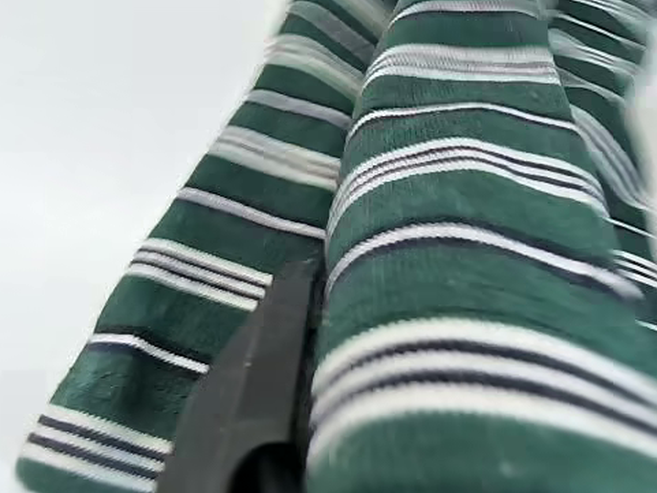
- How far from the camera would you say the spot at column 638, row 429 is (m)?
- 0.055 meters
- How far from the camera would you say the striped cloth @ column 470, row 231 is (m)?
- 0.070 meters
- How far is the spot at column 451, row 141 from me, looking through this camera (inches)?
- 3.4 inches
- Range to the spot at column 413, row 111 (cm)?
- 9.5 centimeters
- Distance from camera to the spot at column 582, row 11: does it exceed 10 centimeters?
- yep
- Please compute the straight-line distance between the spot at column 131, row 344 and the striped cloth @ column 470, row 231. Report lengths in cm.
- 7.0 centimeters
